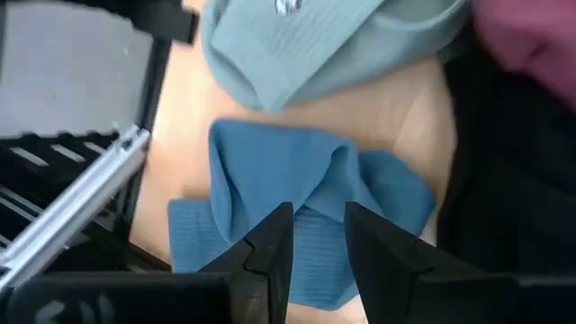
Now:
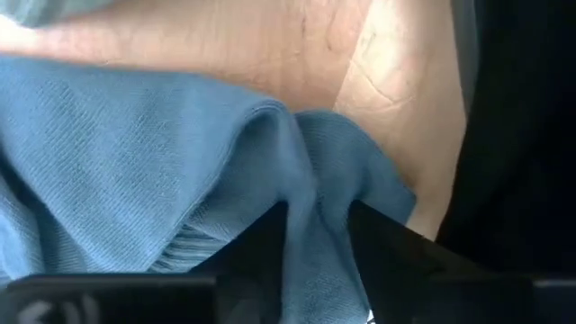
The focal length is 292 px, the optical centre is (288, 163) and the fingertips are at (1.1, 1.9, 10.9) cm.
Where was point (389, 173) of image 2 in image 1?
[420, 187]
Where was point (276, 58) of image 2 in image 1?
[363, 127]
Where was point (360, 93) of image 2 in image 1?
[405, 146]
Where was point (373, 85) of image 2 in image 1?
[413, 143]
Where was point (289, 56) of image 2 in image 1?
[369, 126]
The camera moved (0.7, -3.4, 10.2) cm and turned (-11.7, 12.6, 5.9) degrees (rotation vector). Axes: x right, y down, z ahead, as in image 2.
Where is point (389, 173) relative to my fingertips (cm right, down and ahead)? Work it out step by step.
Same point in image 1: (420, 187)
Lens distortion: small
With the camera's turn undone = (420, 187) rotated by (11.7, -12.6, -5.9) degrees = (348, 118)
Parallax in y = 118 - 173 = -55 px
Pixels from centre = 118 - 163 = -45 px
Depth = (focal length * move down - pixels from centre * move ahead) / parallax = (292 * (-3.4) - (-45) * 10.2) / (-55) = (-992.8 - (-459)) / (-55) = -533.8 / (-55) = 9.7 cm
Right of the camera = (x - centre x) * depth / focal length = (389 - 288) * 9.7 / 292 = 3.4 cm
Down from the camera = (y - centre y) * depth / focal length = (173 - 163) * 9.7 / 292 = 0.3 cm
From the fingertips = (right, down, depth) - fingertips = (3.4, 0.3, 9.7) - (1.1, 1.9, 10.9) = (2.3, -1.6, -1.2) cm
Between the fingers? no
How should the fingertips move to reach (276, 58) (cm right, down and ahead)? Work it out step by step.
Same point in image 1: (363, 127)
Lens distortion: small
With the camera's turn undone = (363, 127) rotated by (11.7, -12.6, -5.9) degrees = (292, 61)
Parallax in x = 292 - 276 = 16 px
Pixels from centre = 292 - 288 = 4 px
Depth = (focal length * move right - pixels from centre * move ahead) / parallax = (292 * 0.7 - 4 * 10.2) / 16 = (204.4 - 40.8) / 16 = 163.6 / 16 = 10.2 cm
Right of the camera = (x - centre x) * depth / focal length = (276 - 288) * 10.2 / 292 = -0.4 cm
Down from the camera = (y - centre y) * depth / focal length = (58 - 163) * 10.2 / 292 = -3.7 cm
From the fingertips = (right, down, depth) - fingertips = (-0.4, -3.7, 10.2) - (1.1, 1.9, 10.9) = (-1.5, -5.6, -0.7) cm
Between the fingers? no
